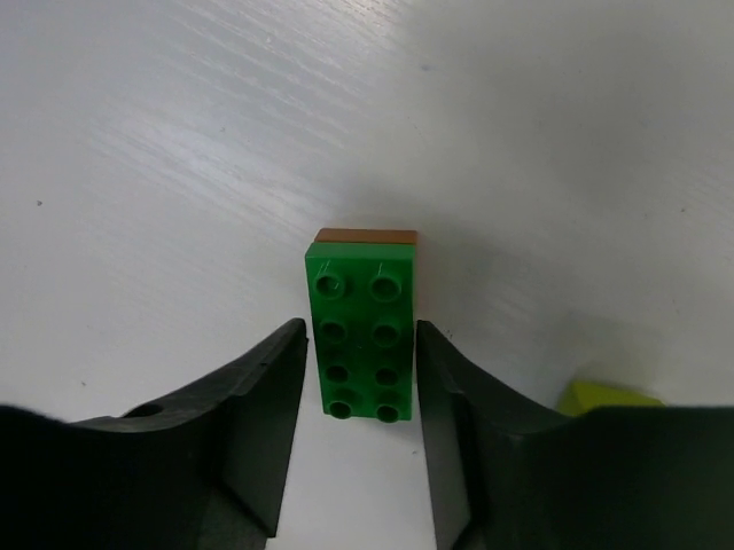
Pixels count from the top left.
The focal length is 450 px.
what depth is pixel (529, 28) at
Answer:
Around 11.3 cm
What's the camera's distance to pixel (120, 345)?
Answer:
Around 18.4 cm
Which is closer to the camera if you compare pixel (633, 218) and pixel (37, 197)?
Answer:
Pixel (633, 218)
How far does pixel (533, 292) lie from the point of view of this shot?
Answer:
Around 14.7 cm
